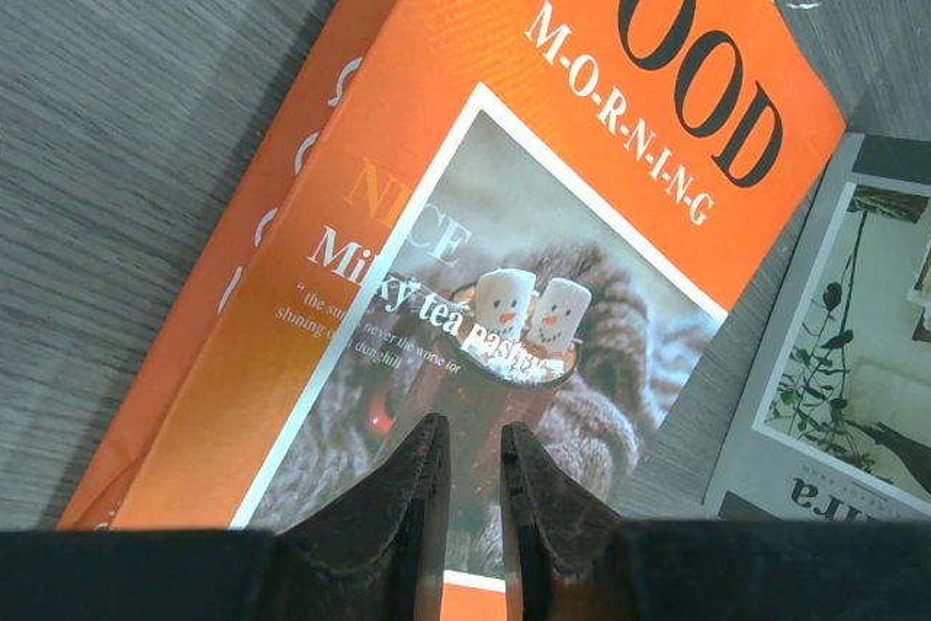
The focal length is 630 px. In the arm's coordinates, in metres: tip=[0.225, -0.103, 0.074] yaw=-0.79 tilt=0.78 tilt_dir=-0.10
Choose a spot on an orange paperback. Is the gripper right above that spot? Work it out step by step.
Orange paperback: at (570, 156)
Going straight down, the gripper lands at: (399, 378)
Error right in the image ≈ 0.056 m
Error up in the image ≈ 0.056 m
Image right, in the arm's axes = (cos(yaw), sin(yaw)) = (cos(-0.79), sin(-0.79)) = (0.704, -0.710)
Image up, in the arm's axes = (-sin(yaw), cos(yaw)) = (0.710, 0.704)
Move = error right · image right + error up · image up = 0.056 · (0.704, -0.710) + 0.056 · (0.710, 0.704) = (0.079, 0.000) m
Target = tip + move = (0.225, -0.103) + (0.079, 0.000) = (0.304, -0.103) m
Length of the move = √(0.079² + 0.000²) = 0.079 m
Lined up (within 0.02 m)? 0.079 ≥ 0.02, so no
